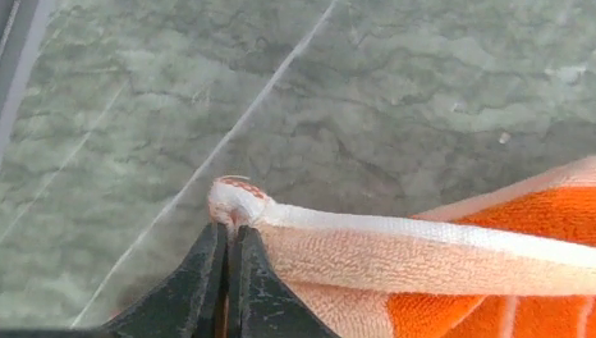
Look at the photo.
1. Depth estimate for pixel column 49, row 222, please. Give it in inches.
7.7 inches
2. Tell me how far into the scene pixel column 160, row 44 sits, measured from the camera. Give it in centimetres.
20.9 centimetres
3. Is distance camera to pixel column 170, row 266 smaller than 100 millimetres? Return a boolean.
False
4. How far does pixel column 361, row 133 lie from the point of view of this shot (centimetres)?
21.6 centimetres
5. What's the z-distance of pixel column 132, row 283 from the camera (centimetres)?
19.9 centimetres
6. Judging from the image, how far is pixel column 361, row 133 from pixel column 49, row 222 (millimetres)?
122 millimetres
